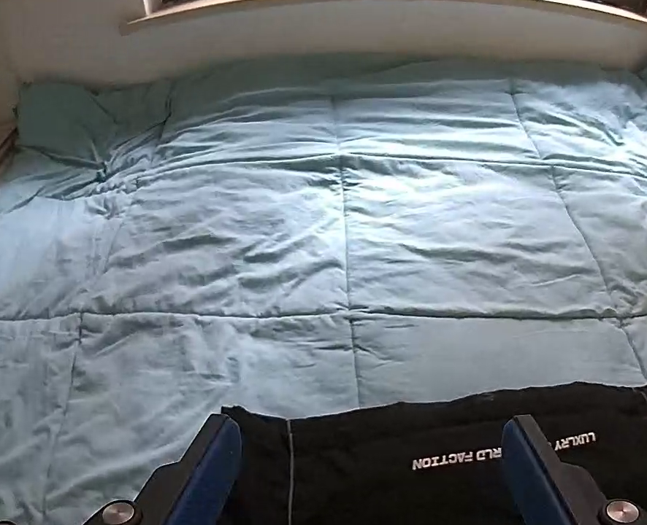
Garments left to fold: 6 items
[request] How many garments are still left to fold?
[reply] There are 6 garments left to fold.
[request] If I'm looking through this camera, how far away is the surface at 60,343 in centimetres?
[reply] 54.5
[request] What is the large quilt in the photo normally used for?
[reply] Keeping warm in bed
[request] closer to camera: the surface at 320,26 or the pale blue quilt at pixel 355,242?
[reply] pale blue quilt at pixel 355,242
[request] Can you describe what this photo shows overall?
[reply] A pale blue-green quilt with stitched seams is spread out in front of a plain wall, with light falling across it. A piece of black fabric with white lettering lies at the bottom, and two dark gripper fingers reach in from the lower edge.
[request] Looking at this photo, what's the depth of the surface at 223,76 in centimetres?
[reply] 91.0
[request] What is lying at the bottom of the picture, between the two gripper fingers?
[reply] Black fabric with white lettering
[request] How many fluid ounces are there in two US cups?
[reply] Two US cups equal 16 US fluid ounces.
